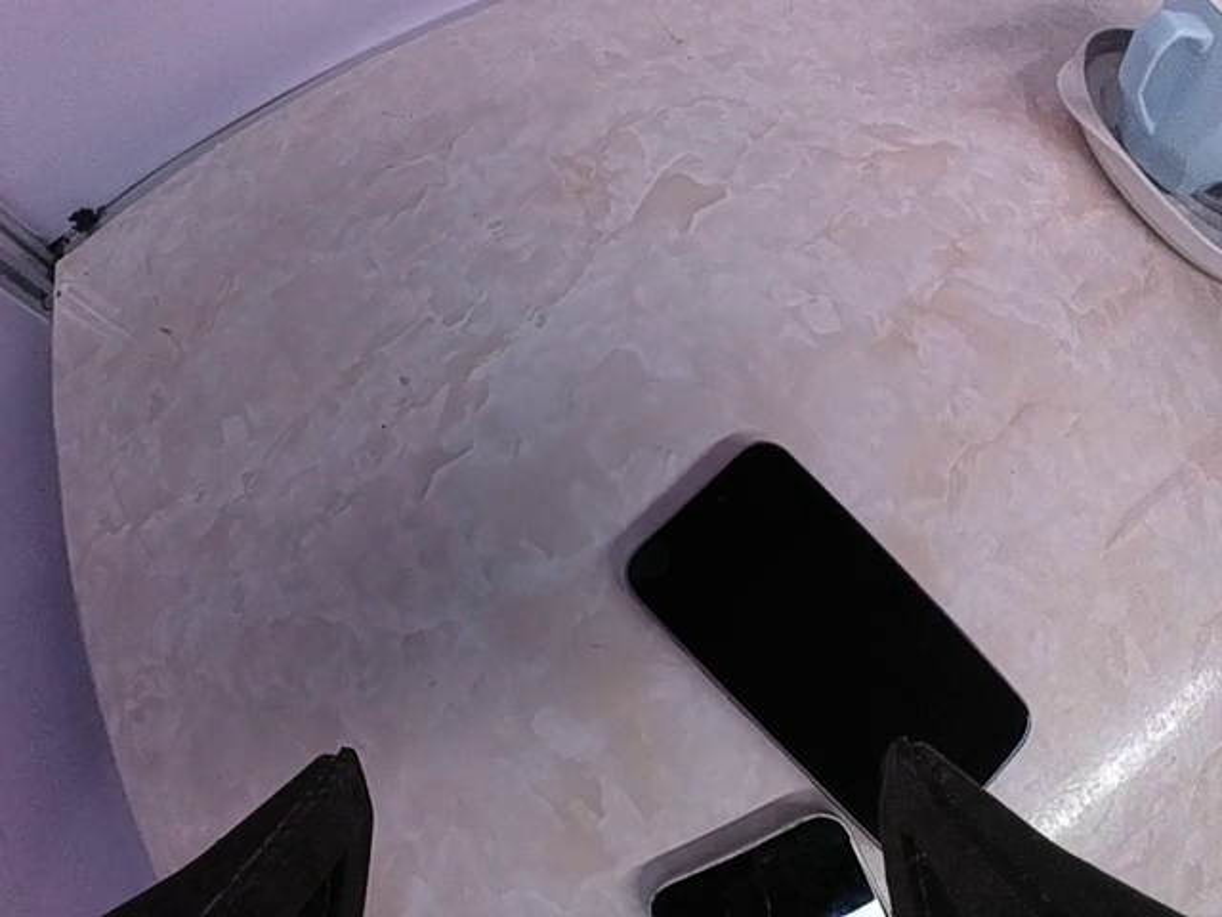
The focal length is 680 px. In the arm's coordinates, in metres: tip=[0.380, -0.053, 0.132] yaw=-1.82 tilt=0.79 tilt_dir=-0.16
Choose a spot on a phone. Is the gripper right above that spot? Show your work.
Phone: at (783, 597)
Spot straight below the gripper: (654, 734)
Offset right in the image: about 0.043 m
Offset up in the image: about 0.044 m
Image right, in the arm's axes = (cos(yaw), sin(yaw)) = (cos(-1.82), sin(-1.82)) = (-0.247, -0.969)
Image up, in the arm's axes = (-sin(yaw), cos(yaw)) = (0.969, -0.247)
Move = offset right * image right + offset up * image up = 0.043 * (-0.247, -0.969) + 0.044 * (0.969, -0.247) = (0.032, -0.053) m
Goal = tip + move = (0.380, -0.053) + (0.032, -0.053) = (0.412, -0.106) m
Distance to move = sqrt(0.032^2 + (-0.053)^2) = 0.062 m
Lined up (within 0.02 m)? 0.062 >= 0.02, so no
